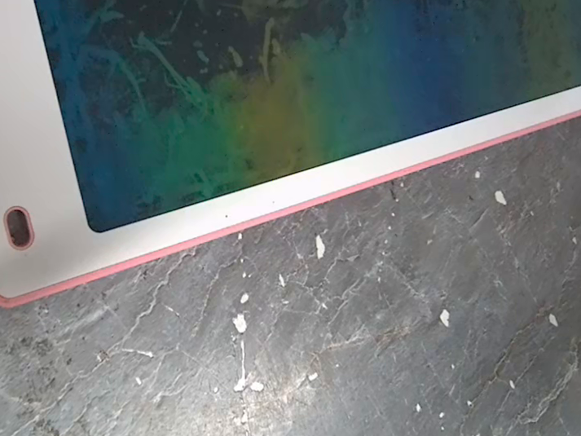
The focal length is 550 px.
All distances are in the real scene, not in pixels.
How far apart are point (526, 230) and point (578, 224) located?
3.0cm

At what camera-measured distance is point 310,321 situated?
18.5 cm

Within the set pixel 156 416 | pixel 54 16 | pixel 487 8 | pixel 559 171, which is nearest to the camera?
pixel 54 16

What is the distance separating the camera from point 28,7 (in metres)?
0.133

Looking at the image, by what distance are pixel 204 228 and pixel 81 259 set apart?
0.037 metres

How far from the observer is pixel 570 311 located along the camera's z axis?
9.86 inches

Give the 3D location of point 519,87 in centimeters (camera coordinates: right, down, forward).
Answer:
(8.6, -4.8, 22.8)

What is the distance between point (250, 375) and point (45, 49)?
109mm

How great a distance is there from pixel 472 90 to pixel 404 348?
92mm

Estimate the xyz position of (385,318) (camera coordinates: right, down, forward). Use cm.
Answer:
(3.1, 3.2, 20.1)

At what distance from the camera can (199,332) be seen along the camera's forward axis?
0.165m

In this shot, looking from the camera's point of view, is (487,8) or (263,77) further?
(487,8)

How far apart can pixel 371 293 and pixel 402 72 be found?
0.073 meters

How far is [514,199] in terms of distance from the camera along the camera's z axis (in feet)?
0.761

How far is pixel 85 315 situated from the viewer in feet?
0.482

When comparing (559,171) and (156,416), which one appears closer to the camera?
(156,416)

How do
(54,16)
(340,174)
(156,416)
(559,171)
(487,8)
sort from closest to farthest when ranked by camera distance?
(54,16)
(156,416)
(340,174)
(487,8)
(559,171)

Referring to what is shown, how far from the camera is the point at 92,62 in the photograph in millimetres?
142

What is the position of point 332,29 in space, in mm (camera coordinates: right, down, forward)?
(12, -58, 183)

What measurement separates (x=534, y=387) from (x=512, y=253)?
0.172ft

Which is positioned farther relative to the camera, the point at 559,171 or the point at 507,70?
the point at 559,171

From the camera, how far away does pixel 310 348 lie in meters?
0.185

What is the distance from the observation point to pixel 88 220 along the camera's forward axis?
0.143 meters
